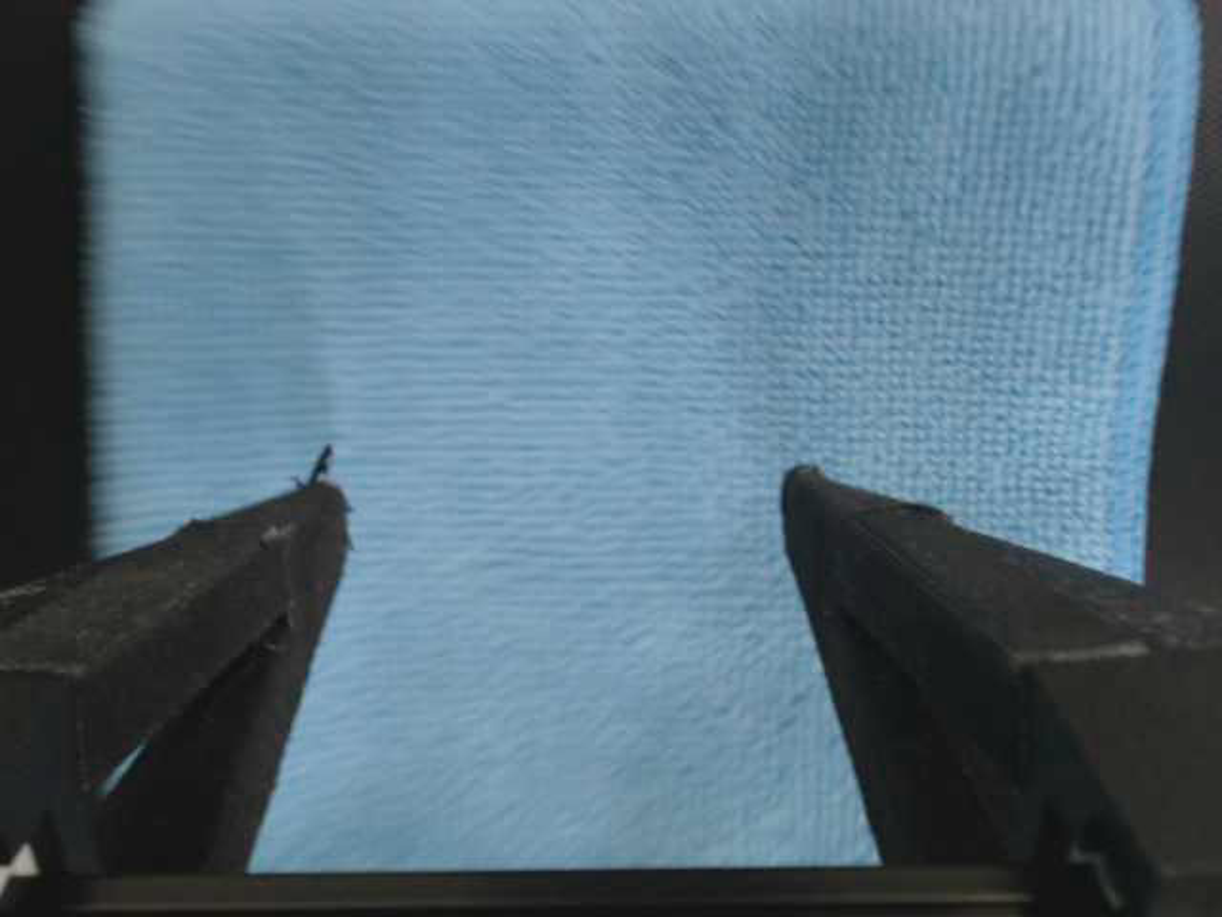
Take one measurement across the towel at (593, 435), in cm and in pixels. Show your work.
Real size ≈ 16.0 cm
Opposite edges: (100, 435), (1150, 435)
Size in the image = 1150 - 100 = 1050 px
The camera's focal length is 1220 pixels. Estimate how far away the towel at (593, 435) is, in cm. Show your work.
Depth = focal length × real size / size in the image = 1220 × 16.0 / 1050 = 18.6 cm
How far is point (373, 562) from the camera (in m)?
0.188
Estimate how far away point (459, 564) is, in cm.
18.8
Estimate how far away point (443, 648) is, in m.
0.189
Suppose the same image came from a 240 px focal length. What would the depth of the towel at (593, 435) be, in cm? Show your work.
Depth = focal length × real size / size in the image = 240 × 16.0 / 1050 = 3.7 cm
